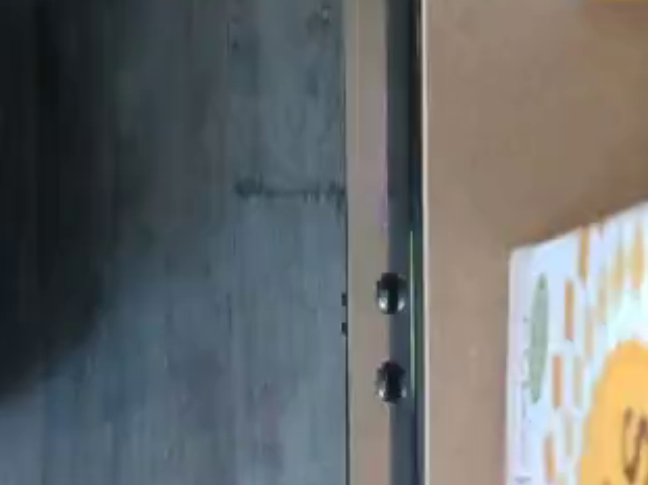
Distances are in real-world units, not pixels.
The distance separating the spot at column 269, row 73 and the spot at column 67, row 130 is roughly one hundred fifty-eight millimetres.
The spot at column 536, row 28 is at a depth of two hundred forty millimetres.
The image puts the spot at column 98, row 286 at a depth of nine hundred seventy-four millimetres.
Along the camera's viewing axis, the spot at column 67, row 130 is nine hundred eighty millimetres out.
Along the camera's viewing axis, the spot at column 269, row 73 is nine hundred eighty-three millimetres out.
distance from the spot at column 3, row 404 to the spot at column 98, row 286 is roughly one hundred eleven millimetres
